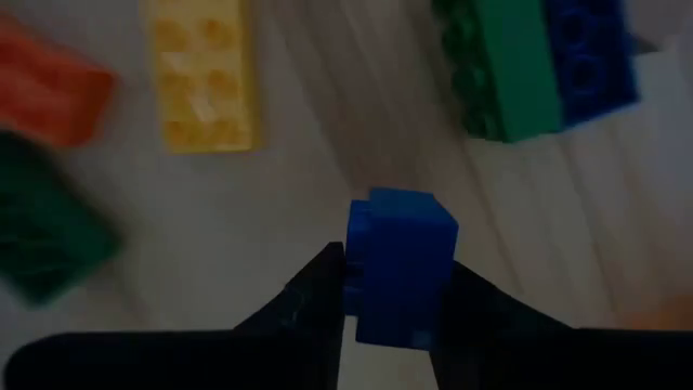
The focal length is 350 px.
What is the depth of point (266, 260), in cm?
16.0
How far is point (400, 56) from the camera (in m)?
0.141
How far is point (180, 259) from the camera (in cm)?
16.0
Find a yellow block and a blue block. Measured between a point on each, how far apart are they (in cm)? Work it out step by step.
Yellow block: pixel (198, 28), depth: about 12.0 cm
Blue block: pixel (588, 31), depth: about 11.7 cm
Offset in the image plane: about 13.2 cm
Depth offset = 12.0 - 11.7 = 0.3 cm
Total distance = sqrt(offset in the image plane^2 + depth offset^2) = sqrt(13.2^2 + 0.3^2) = 13.2 cm
